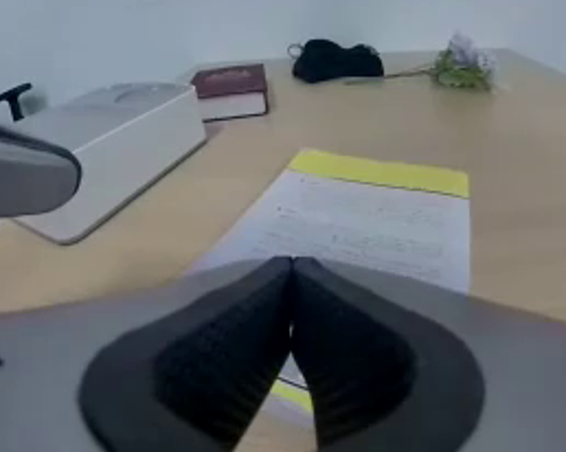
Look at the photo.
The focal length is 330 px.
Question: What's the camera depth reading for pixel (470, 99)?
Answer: 0.507m

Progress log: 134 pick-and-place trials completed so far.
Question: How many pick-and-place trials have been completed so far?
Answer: 134 trials

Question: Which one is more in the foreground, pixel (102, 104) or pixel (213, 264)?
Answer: Pixel (213, 264)

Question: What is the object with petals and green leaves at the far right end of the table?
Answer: A flower with a stem

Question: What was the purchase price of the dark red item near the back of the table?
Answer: The price of the dark red item cannot be determined from the photo.

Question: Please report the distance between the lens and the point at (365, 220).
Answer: 0.283m

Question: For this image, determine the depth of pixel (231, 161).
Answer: 0.427m

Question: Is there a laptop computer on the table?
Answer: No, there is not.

